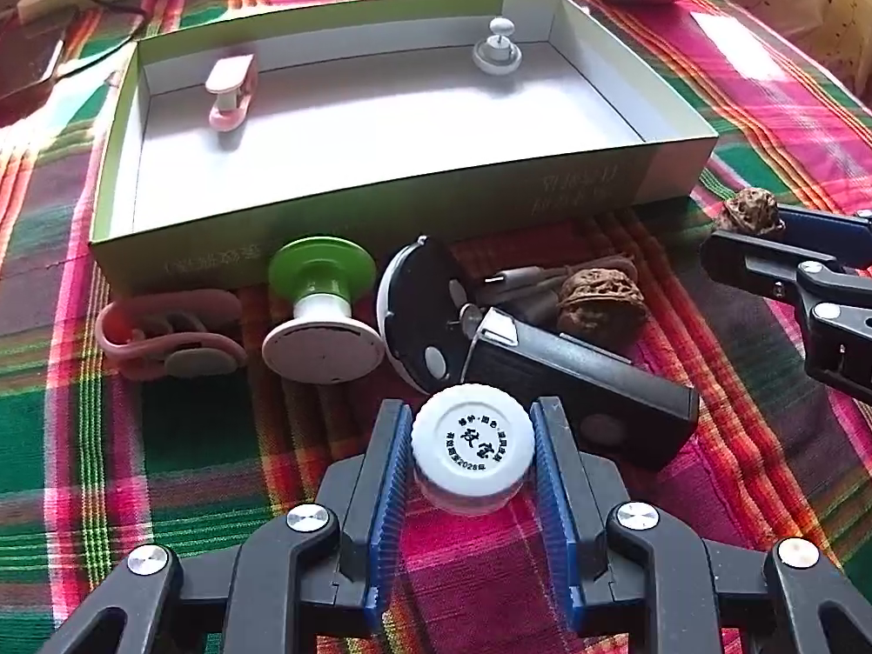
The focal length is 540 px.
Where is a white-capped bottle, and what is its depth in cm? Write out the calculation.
Position in the image: (473, 442)
Endpoints: (472, 383), (472, 515)
Apparent size = 515 - 383 = 132 px
True size ≈ 2.9 cm
Depth = focal length × true size / apparent size = 540 × 2.9 / 132 = 11.9 cm
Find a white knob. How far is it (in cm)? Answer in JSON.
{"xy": [497, 46], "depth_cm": 25.9}
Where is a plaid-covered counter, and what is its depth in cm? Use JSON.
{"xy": [34, 470], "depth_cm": 11.9}
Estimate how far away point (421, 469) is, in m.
0.106
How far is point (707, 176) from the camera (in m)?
0.243
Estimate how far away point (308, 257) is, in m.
0.148
